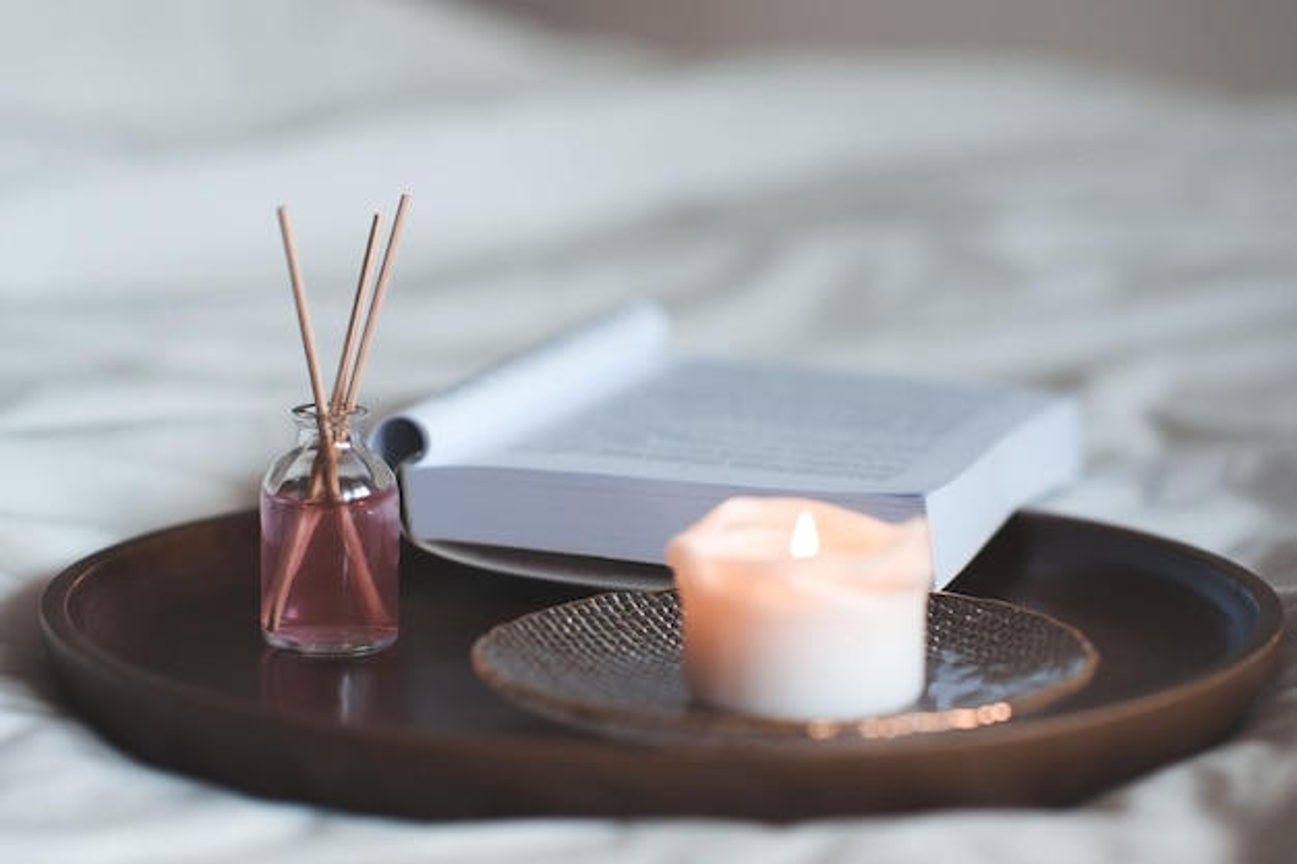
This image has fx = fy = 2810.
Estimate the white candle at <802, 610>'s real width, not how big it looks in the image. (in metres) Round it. 0.07 metres
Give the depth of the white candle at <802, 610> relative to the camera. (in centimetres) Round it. 75 centimetres
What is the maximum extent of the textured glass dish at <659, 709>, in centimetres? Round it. 17 centimetres
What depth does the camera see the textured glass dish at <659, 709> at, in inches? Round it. 30 inches
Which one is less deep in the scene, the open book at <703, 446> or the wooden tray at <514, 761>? the wooden tray
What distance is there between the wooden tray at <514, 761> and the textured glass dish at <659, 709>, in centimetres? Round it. 5 centimetres
